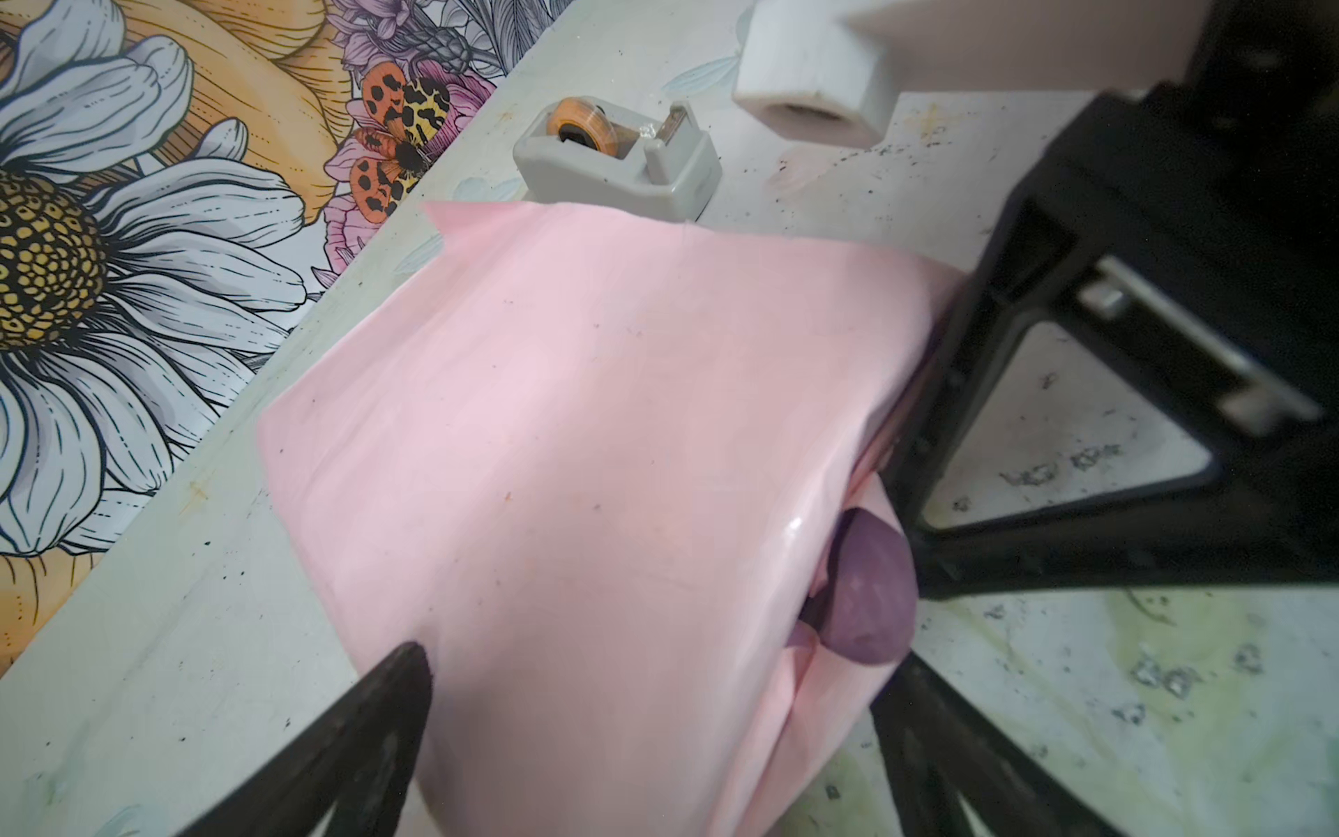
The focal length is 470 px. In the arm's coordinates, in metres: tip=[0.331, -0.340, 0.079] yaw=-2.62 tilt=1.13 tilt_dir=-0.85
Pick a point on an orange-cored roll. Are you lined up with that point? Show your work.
Orange-cored roll: at (579, 123)
Where the gripper would land if lowered vertically: (731, 704)
Gap right in the picture ~ -0.042 m
Gap up in the picture ~ 0.256 m
Picture right, in the arm's axes = (cos(yaw), sin(yaw)) = (cos(-2.62), sin(-2.62)) = (-0.867, -0.498)
Picture up, in the arm's axes = (-sin(yaw), cos(yaw)) = (0.498, -0.867)
Move = gap right * picture right + gap up * picture up = -0.042 * (-0.867, -0.498) + 0.256 * (0.498, -0.867) = (0.164, -0.201) m
Target = tip + move = (0.331, -0.340) + (0.164, -0.201) = (0.495, -0.541) m
Length of the move = sqrt(0.164**2 + (-0.201)**2) = 0.259 m
Lined up (within 0.02 m)? 0.259 >= 0.02, so no
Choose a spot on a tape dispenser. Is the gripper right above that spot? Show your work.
Tape dispenser: at (616, 166)
Where the gripper would land if lowered vertically: (731, 704)
Gap right in the picture ~ -0.028 m
Gap up in the picture ~ 0.238 m
Picture right, in the arm's axes = (cos(yaw), sin(yaw)) = (cos(-2.62), sin(-2.62)) = (-0.867, -0.498)
Picture up, in the arm's axes = (-sin(yaw), cos(yaw)) = (0.498, -0.867)
Move = gap right * picture right + gap up * picture up = -0.028 * (-0.867, -0.498) + 0.238 * (0.498, -0.867) = (0.143, -0.192) m
Target = tip + move = (0.331, -0.340) + (0.143, -0.192) = (0.474, -0.532) m
Length of the move = sqrt(0.143**2 + (-0.192)**2) = 0.239 m
Lined up (within 0.02 m)? 0.239 >= 0.02, so no
